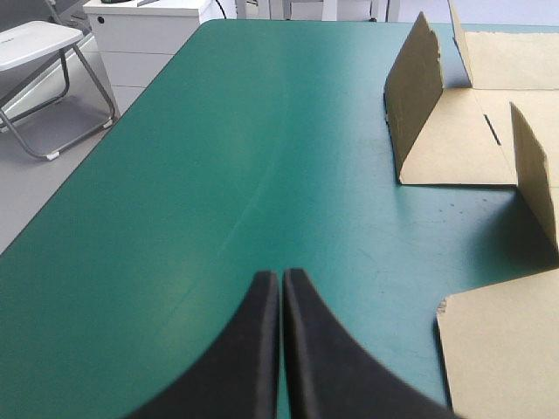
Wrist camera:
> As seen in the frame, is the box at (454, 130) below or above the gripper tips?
Above.
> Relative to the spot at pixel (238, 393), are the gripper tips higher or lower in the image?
Higher.
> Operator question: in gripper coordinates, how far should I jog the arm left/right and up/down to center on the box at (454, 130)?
Right: 0.194 m, then down: 0.036 m.
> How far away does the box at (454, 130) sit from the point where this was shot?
~0.467 m.
